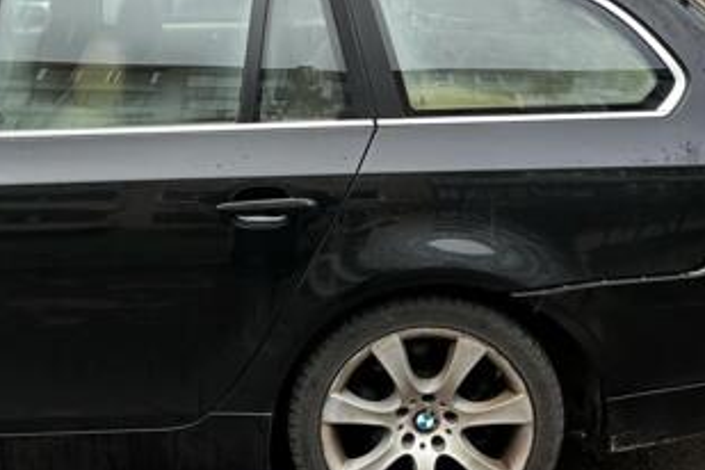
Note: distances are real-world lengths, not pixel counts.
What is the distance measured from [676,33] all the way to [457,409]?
1.11 m

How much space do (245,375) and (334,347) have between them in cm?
23

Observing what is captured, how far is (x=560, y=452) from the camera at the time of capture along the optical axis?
3.51 metres

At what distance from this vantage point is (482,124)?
3.11 m

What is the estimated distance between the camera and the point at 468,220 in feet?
9.96

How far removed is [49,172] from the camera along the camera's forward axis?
298 cm

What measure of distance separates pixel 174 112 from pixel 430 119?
631 millimetres

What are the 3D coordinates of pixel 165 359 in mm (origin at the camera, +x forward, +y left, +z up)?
(3083, 457, -302)

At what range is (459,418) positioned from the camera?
3.17m

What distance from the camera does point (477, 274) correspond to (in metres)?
3.03

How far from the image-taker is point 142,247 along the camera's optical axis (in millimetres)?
2981

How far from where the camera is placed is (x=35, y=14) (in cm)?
312

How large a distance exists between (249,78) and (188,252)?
1.50 feet

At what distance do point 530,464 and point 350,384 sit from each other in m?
0.49

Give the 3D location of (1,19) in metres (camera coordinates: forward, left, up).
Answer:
(3.09, 0.88, 0.54)

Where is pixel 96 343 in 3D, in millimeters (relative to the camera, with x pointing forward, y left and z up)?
(3055, 620, -262)

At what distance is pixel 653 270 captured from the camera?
10.2ft

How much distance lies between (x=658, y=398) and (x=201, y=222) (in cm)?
123
